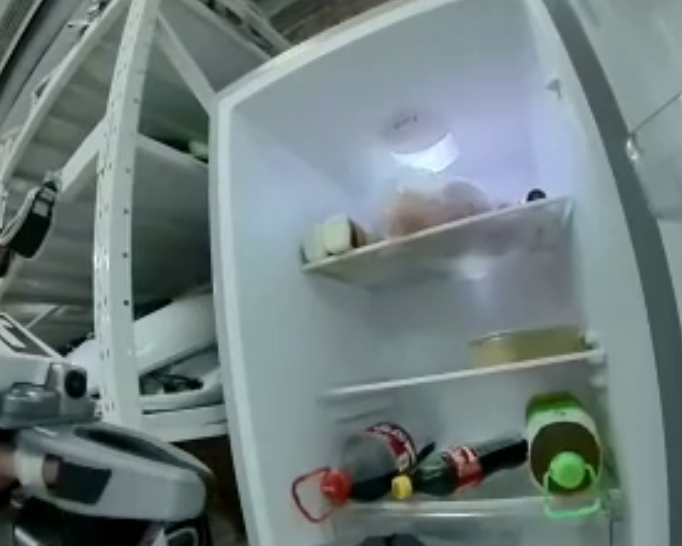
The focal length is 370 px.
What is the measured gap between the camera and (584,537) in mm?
297

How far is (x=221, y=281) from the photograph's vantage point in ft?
1.592

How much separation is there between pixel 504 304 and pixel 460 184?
286mm

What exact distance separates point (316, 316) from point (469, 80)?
1.402ft

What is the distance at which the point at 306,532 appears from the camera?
0.424 metres

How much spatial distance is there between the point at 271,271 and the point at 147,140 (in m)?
0.285

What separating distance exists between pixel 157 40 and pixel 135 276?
2.163 ft

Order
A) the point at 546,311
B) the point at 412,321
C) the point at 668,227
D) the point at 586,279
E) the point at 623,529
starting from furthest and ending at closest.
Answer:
the point at 412,321, the point at 546,311, the point at 586,279, the point at 623,529, the point at 668,227

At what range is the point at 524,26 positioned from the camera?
16.22 inches

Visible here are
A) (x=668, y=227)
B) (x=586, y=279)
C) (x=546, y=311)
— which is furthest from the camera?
(x=546, y=311)

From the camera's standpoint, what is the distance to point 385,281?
2.424 ft

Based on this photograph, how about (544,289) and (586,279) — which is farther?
(544,289)

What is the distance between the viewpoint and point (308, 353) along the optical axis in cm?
55.9

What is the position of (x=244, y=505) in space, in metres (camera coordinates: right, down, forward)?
(-0.130, 0.281, 0.406)

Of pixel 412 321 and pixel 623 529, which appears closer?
pixel 623 529

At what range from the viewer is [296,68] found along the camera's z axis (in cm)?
49.9

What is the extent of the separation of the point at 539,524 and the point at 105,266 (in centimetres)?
61.0

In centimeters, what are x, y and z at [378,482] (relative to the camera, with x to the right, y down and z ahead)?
(4.5, 28.4, 45.5)

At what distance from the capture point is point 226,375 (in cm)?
45.1

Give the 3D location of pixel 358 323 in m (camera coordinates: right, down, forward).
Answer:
(0.032, 0.096, 0.708)

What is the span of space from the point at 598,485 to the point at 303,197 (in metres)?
0.610

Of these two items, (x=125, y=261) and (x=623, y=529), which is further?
(x=125, y=261)

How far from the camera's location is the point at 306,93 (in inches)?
21.17
